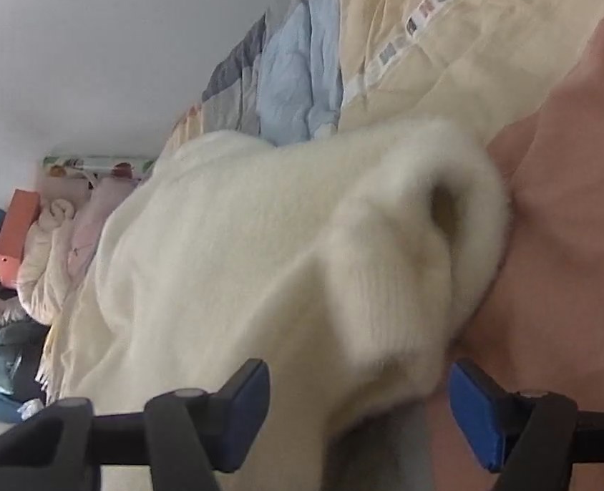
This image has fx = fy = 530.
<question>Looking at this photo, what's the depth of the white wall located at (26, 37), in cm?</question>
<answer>166.7 cm, roughly.</answer>
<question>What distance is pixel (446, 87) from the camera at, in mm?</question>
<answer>Looks like 277 mm.</answer>
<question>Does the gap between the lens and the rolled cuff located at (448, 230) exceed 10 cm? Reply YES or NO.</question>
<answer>YES</answer>
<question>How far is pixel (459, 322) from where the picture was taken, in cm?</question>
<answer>Its depth is about 21.5 cm.</answer>
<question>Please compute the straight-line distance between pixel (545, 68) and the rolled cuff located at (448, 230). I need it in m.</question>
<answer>roughly 0.096 m</answer>
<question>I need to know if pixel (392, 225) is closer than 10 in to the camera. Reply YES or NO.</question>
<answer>YES</answer>
